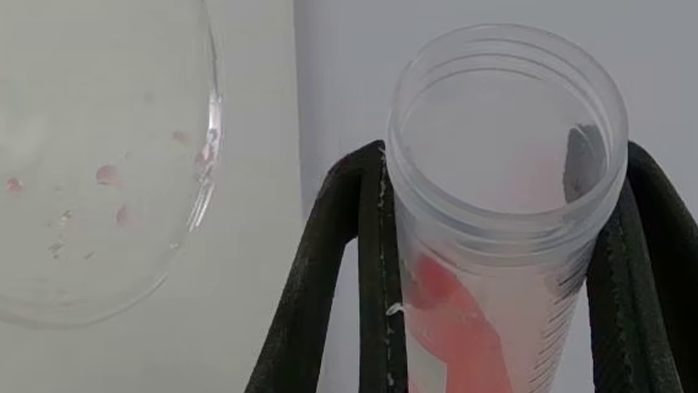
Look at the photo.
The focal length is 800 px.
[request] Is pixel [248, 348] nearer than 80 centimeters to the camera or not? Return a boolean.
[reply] true
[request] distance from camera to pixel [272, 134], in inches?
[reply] It's 15.3 inches away.
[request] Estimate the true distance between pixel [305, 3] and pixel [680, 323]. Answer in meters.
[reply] I get 0.345 meters.
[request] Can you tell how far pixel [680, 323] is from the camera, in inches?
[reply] Maybe 3.7 inches.
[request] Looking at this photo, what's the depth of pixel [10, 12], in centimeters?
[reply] 25.0 centimeters from the camera.
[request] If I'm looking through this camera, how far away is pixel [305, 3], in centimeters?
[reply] 41.5 centimeters.
